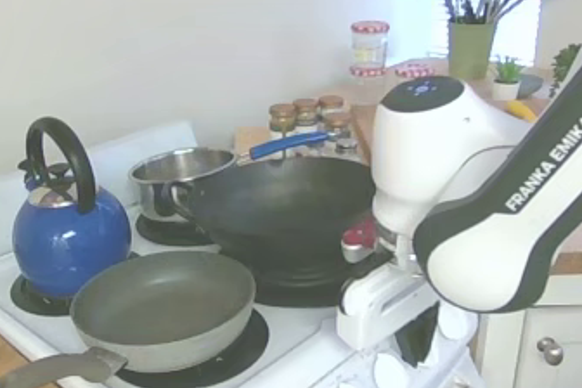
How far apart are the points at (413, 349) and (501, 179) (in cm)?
33.6
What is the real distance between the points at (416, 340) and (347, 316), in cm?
12.6
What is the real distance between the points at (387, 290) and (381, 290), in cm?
0.7
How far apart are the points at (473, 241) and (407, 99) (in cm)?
14.4
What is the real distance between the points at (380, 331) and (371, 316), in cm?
3.1
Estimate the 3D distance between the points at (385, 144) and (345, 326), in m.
0.19
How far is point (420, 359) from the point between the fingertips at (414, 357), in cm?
1.6
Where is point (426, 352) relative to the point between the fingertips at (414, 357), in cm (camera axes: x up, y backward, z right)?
0.9, 1.4, 0.9
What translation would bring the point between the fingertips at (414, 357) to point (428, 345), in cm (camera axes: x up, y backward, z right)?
1.8, 1.8, 0.9
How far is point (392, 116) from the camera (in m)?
0.57
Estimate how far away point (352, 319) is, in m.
0.65
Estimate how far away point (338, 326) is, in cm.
67.9
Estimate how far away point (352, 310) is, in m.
0.65
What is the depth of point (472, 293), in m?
0.50
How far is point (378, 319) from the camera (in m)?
0.66
